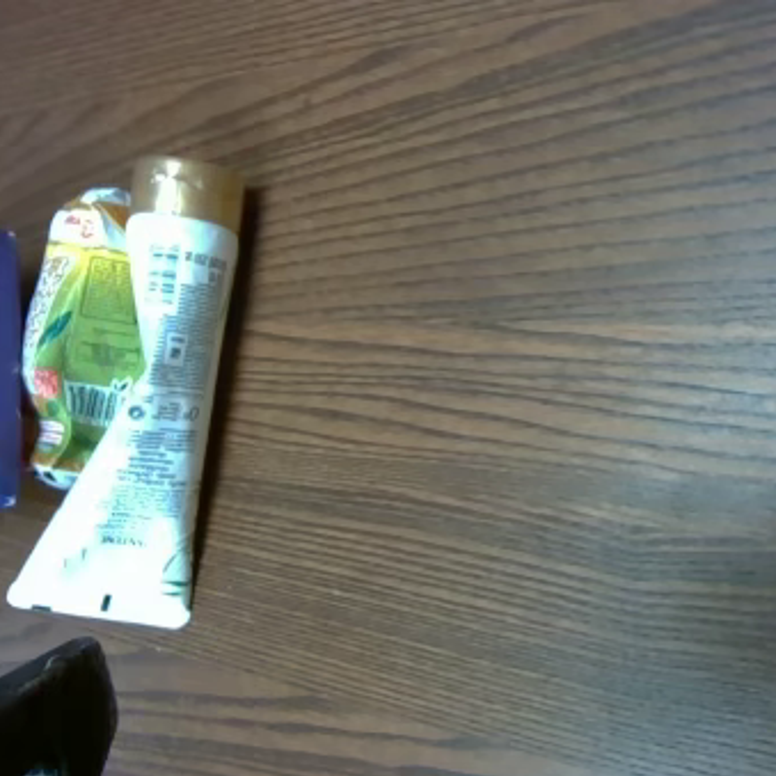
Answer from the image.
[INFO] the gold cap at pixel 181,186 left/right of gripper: Left.
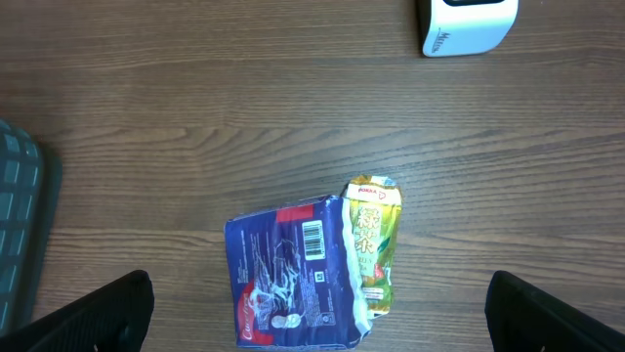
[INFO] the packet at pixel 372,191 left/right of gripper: Right.
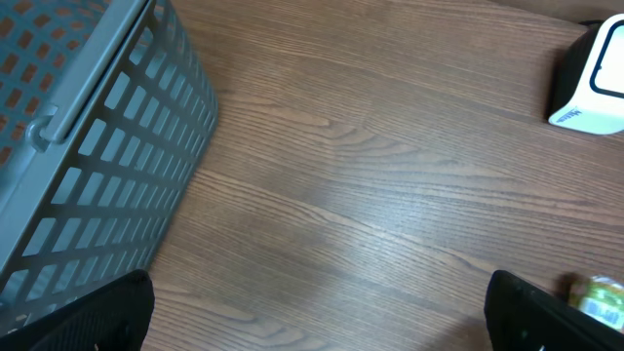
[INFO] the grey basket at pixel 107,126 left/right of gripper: Left.
